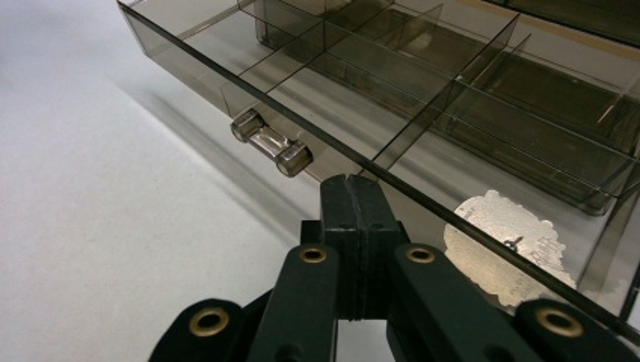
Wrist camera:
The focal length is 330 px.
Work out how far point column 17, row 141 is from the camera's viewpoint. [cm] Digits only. 16.5
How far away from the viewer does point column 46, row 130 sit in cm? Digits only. 17.1
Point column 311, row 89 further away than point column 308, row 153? Yes
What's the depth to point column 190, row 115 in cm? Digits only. 18.6
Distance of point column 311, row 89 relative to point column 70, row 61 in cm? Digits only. 16.3
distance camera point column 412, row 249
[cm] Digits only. 7.0
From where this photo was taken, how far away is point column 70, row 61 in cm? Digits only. 21.7
